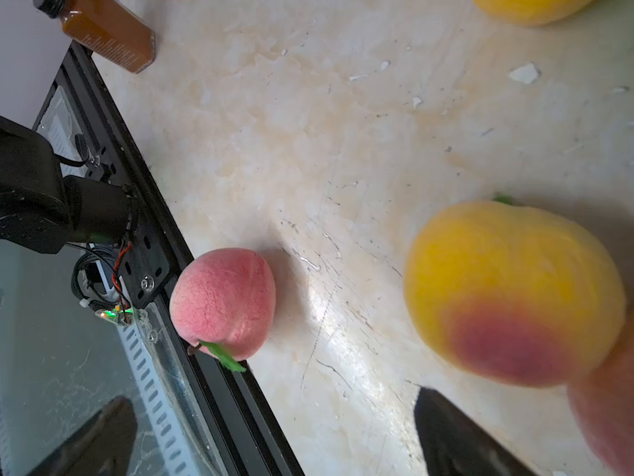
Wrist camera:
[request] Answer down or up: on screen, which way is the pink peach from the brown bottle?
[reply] down
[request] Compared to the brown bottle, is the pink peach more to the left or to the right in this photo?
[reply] right
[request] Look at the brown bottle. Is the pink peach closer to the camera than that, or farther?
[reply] closer
